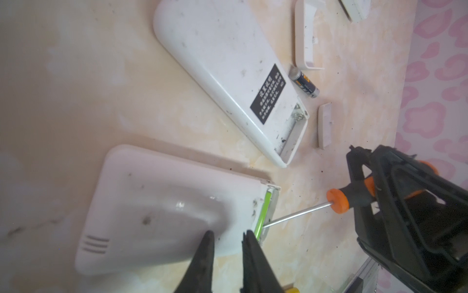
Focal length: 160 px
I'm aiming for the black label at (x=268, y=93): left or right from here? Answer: right
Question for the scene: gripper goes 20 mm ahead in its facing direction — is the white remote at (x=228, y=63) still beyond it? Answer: Yes.
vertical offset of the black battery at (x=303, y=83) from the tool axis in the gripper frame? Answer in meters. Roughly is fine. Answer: up 0.07
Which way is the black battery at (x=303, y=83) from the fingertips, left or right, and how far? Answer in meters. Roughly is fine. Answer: right 0.07
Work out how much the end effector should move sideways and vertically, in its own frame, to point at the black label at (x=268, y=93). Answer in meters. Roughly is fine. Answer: right 0.03, then up 0.07
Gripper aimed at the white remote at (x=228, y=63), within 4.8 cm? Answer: No.
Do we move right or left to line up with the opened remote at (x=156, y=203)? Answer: left
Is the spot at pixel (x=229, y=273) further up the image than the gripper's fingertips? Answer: No.
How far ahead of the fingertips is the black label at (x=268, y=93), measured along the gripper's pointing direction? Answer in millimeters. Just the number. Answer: 53
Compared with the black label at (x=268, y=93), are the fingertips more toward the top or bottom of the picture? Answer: Bottom.
